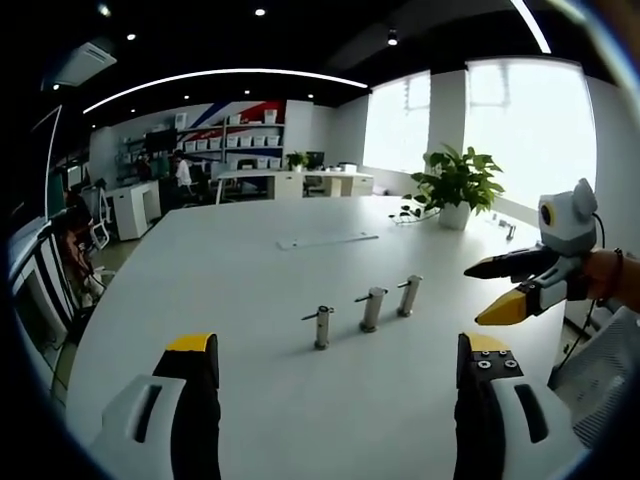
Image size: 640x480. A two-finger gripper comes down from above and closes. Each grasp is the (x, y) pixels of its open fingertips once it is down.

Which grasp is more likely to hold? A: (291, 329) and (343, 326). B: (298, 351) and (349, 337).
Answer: A

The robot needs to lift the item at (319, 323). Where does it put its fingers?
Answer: [[286, 331], [347, 325]]

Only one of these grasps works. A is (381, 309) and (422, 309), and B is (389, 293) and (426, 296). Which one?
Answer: B

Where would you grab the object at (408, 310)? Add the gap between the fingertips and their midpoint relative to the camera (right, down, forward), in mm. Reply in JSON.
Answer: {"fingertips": [[388, 297], [427, 294]], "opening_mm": 69, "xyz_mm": [115, 79, 299]}

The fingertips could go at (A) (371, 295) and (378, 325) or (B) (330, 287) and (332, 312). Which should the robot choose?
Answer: A

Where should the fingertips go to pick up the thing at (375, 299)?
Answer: [[347, 315], [387, 305]]

